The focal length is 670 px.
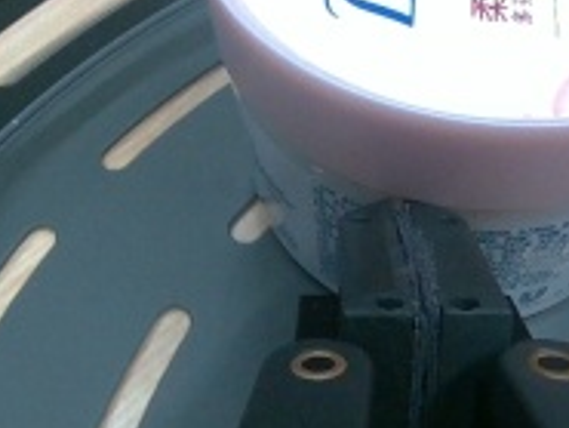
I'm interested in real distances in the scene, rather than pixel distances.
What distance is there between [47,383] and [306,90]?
0.093 m

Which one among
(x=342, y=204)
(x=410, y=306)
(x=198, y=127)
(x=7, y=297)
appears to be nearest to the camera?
(x=410, y=306)

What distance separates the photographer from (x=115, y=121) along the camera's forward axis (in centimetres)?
17.9

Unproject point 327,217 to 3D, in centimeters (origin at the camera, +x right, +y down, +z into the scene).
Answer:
(0.7, 0.1, 11.0)

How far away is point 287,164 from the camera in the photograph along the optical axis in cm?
10.5

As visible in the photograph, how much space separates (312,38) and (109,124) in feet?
0.341

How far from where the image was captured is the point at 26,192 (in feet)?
0.557

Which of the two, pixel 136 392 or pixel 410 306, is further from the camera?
pixel 136 392

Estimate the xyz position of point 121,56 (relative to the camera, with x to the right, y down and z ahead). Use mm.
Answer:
(-45, -43, 190)

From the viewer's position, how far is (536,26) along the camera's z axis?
0.087 meters

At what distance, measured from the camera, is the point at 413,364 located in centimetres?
7.6

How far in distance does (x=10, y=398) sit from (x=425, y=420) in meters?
0.100

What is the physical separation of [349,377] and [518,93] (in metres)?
0.041

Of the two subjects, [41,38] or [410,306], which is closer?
[410,306]

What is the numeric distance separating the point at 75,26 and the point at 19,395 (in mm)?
103

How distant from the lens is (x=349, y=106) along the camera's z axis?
85 mm

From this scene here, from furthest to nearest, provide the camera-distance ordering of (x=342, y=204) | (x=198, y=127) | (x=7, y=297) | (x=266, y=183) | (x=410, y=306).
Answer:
(x=198, y=127)
(x=7, y=297)
(x=266, y=183)
(x=342, y=204)
(x=410, y=306)

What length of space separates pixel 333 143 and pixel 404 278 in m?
0.022

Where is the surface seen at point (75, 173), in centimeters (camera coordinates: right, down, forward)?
(-5.2, -1.0, 17.2)

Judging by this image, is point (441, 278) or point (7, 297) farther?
point (7, 297)

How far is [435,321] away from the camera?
0.246 feet

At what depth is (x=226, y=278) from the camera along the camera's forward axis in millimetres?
153

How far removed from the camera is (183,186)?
0.550 feet
